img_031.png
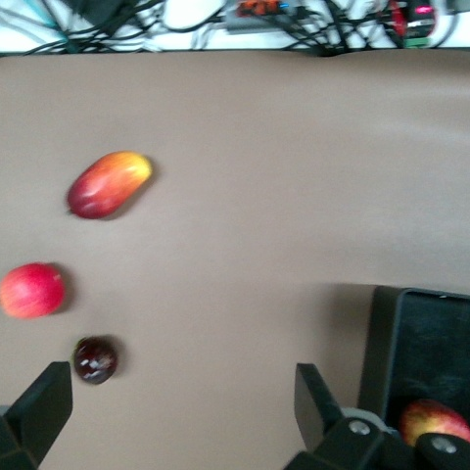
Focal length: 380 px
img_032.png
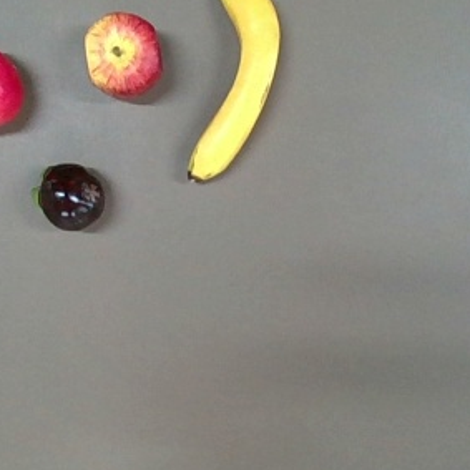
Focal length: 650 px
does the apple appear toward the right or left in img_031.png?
Left
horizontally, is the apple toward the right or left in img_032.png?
Left
